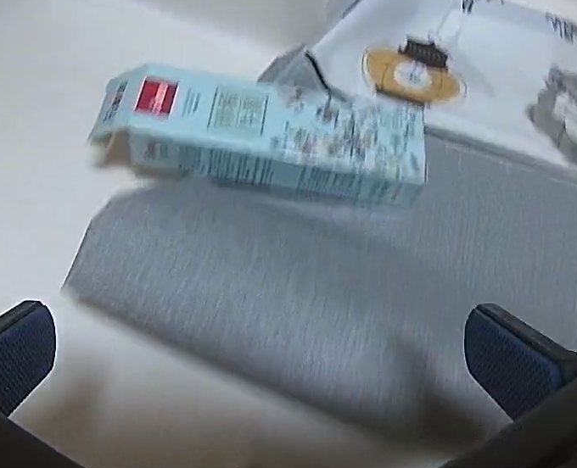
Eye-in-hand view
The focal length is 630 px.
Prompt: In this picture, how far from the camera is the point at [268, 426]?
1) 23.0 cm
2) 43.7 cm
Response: 1

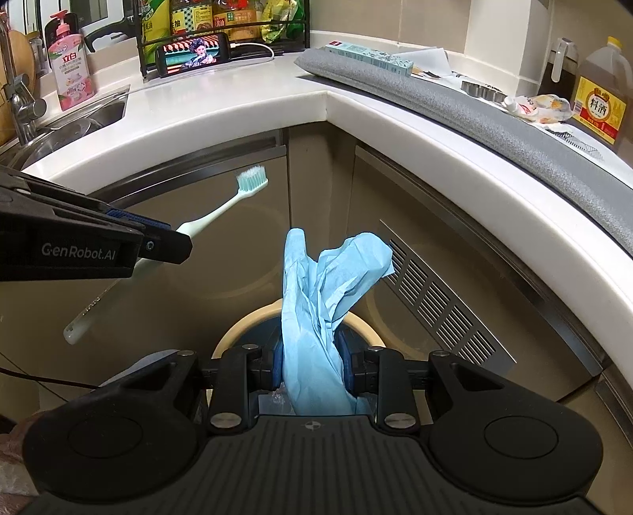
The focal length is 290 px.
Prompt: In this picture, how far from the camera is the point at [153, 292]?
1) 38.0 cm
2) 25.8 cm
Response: 1

